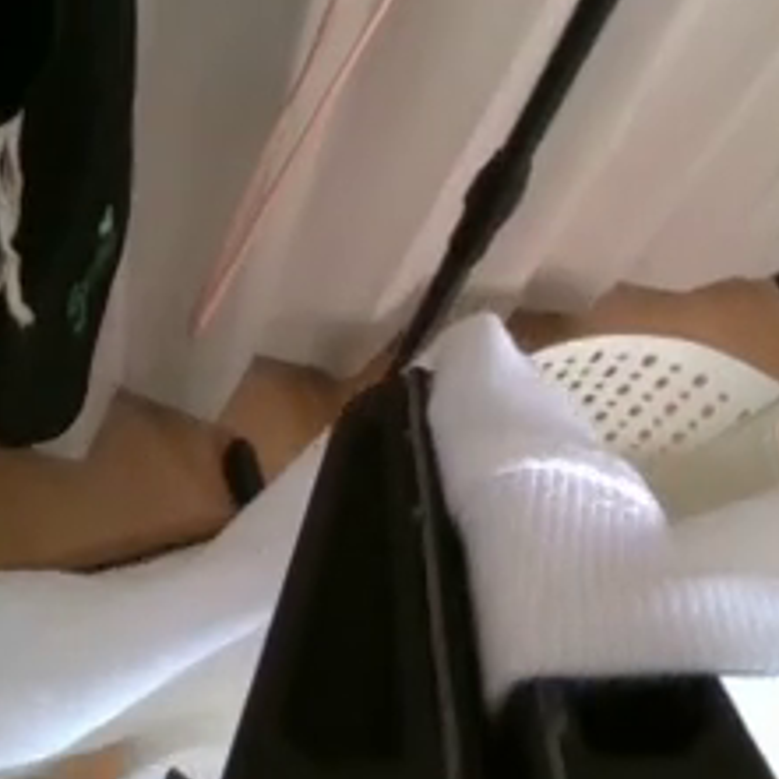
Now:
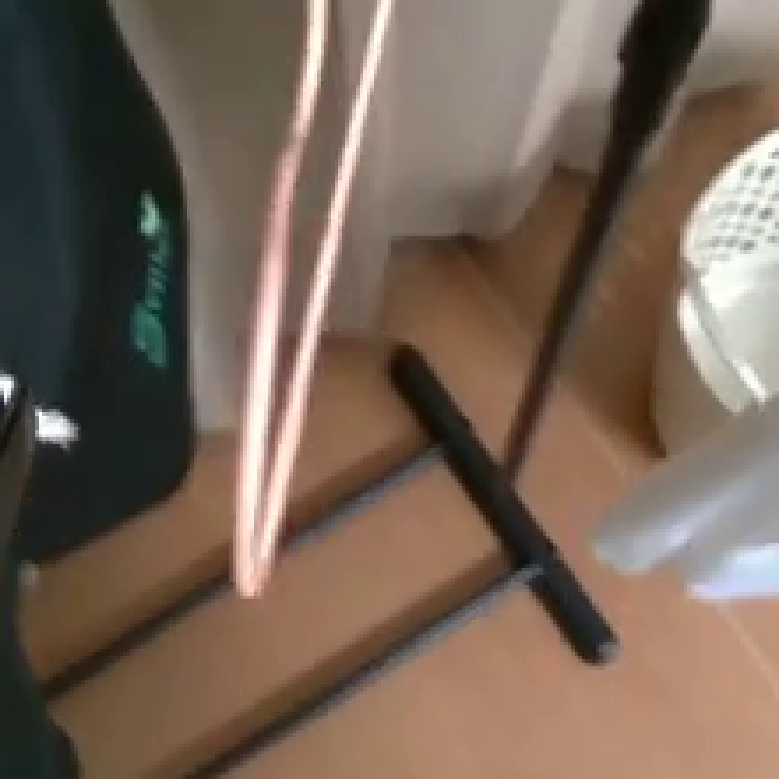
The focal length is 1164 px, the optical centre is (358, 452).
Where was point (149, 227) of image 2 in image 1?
[104, 229]
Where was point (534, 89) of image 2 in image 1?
[399, 257]
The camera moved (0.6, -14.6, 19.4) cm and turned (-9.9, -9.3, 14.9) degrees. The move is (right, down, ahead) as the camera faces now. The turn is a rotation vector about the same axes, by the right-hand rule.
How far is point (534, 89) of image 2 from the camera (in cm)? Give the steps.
In image 1: (399, 257)
Lens distortion: small
Without the rotation = (399, 257) rotated by (9.9, 9.3, -14.9) degrees = (513, 9)
Disparity in y = 9 − 89 = -80 px
Pixels from centre = 9 − 452 = -443 px
Depth = (focal length × move down − pixels from centre × move ahead) / disparity = (1164 × (-14.6) − (-443) × 19.4) / (-80) = (-16994.4 − (-8594.2)) / (-80) = -8400.2 / (-80) = 105.0 cm
